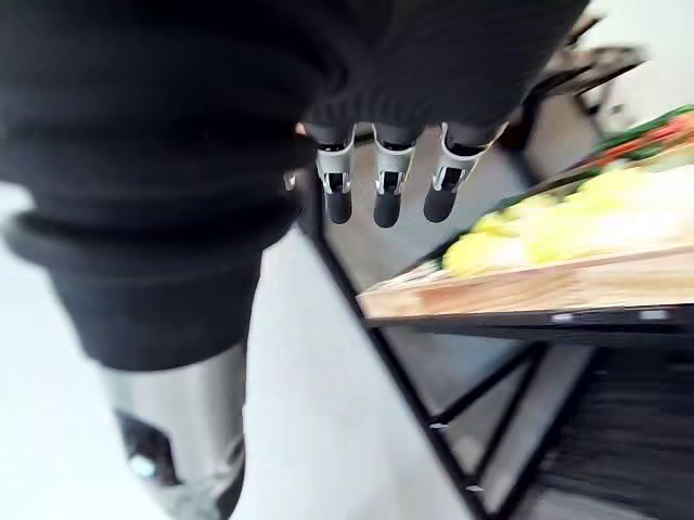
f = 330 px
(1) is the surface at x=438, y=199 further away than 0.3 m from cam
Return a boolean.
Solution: False
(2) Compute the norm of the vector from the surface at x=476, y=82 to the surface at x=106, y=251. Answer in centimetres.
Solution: 7.7 cm
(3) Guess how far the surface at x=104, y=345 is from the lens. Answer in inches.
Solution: 2.4 in
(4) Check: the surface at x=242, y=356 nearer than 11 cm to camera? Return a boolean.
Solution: True
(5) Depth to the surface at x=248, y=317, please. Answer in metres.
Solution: 0.073 m
